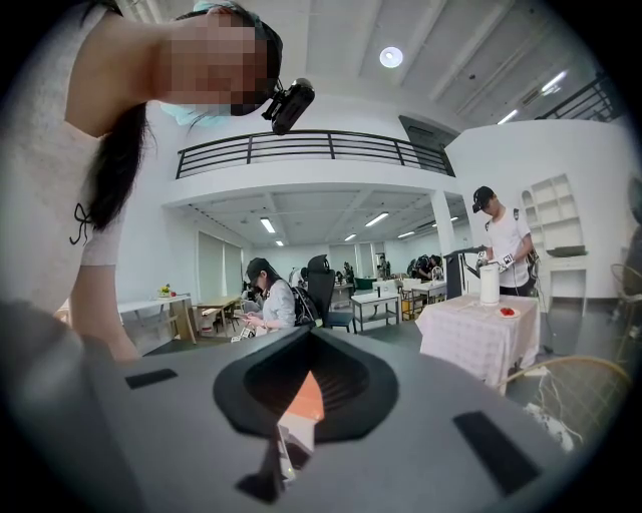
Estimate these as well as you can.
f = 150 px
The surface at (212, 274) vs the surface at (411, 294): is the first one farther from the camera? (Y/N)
Y
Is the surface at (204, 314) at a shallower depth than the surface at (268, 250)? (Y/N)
Y
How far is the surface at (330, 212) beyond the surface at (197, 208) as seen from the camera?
Approximately 1.12m
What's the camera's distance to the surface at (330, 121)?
Approximately 2.56m
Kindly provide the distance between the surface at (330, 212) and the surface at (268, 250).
Approximately 2.67m
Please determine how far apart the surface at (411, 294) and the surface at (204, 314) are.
Approximately 4.18m
